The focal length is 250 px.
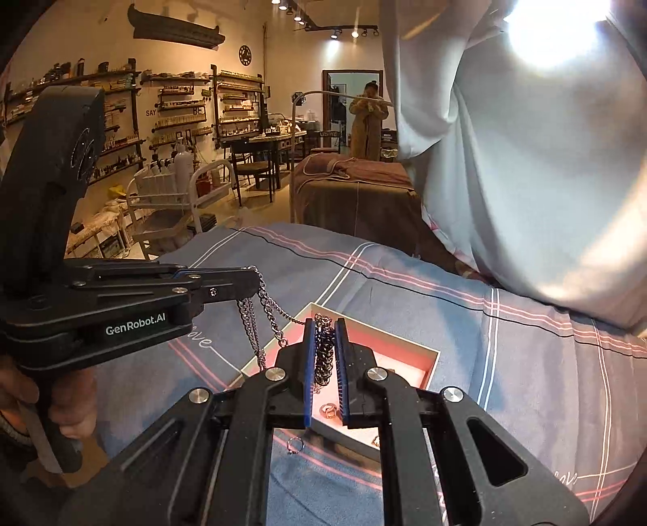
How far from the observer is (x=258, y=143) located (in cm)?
283.1

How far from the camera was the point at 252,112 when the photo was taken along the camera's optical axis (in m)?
4.205

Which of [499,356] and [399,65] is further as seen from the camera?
[499,356]

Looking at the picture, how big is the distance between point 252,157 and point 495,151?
337.5 centimetres

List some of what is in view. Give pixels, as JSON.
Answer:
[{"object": "chain", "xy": [323, 356]}]

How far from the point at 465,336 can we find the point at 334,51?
17.193ft

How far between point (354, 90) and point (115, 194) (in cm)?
430.7

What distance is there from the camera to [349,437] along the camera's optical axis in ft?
0.647

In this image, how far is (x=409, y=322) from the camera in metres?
0.377

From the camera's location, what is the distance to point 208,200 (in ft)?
3.273

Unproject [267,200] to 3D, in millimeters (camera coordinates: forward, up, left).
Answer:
(2826, 721, 654)

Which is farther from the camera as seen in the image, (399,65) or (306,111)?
(306,111)

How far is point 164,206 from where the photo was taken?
892mm

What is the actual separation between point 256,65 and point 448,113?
5.333 meters

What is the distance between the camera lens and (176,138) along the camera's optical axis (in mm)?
2630

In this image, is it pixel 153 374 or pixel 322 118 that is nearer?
pixel 153 374

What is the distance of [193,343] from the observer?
33.6 centimetres

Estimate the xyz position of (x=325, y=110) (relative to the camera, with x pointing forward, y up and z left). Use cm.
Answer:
(437.6, 305.3, -4.8)
